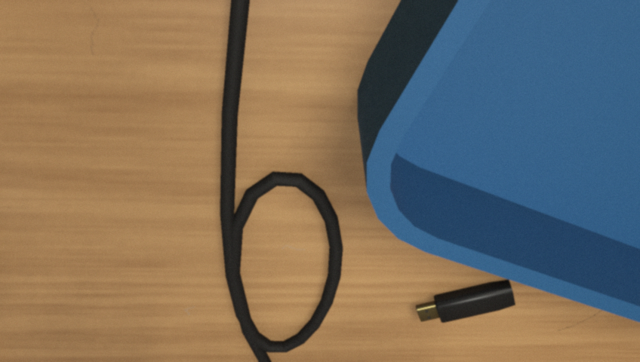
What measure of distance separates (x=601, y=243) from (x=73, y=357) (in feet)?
0.639

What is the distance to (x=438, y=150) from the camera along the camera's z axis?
16.2cm

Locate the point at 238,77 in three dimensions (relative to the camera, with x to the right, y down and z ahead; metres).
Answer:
(-0.021, -0.026, 0.146)

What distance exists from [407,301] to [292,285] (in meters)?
0.042

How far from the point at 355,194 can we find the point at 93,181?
0.257 feet

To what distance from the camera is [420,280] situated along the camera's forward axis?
0.656 feet

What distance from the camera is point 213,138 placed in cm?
16.2

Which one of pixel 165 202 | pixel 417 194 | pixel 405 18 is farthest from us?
pixel 165 202

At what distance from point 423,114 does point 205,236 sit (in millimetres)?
80

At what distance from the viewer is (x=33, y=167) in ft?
0.550

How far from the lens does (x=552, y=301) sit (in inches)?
8.18

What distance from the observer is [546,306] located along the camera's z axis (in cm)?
20.9

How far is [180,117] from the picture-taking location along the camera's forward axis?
0.158 metres

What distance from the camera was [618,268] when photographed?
171mm

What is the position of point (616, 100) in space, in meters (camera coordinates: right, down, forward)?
(0.079, -0.021, 0.153)

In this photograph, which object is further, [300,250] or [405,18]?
[300,250]

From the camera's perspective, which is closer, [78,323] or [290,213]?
[290,213]

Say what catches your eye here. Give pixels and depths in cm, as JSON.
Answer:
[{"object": "plug", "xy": [468, 302], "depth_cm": 19.8}]
